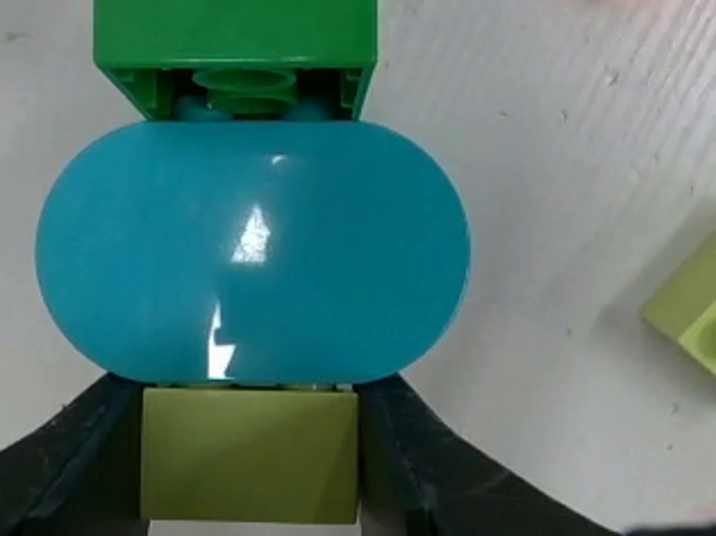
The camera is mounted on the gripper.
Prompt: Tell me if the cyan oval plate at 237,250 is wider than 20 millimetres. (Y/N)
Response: Y

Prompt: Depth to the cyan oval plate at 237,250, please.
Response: Roughly 125 millimetres

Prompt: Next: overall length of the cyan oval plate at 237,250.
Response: Roughly 62 millimetres

